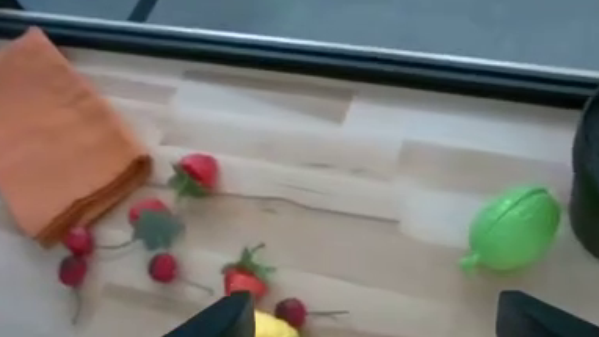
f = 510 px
After a horizontal flip (left swapped with right), which half of the image would the green toy be in, left or right?
a: left
b: right
Answer: a
Suppose each object is pasted where the other one was. Is the green toy now to the left or right of the strawberry at (246, 275)?
a: left
b: right
Answer: a
Would the red cherry at (163, 268) survive a crop that discards the left half of the image?
a: no
b: yes
Answer: a
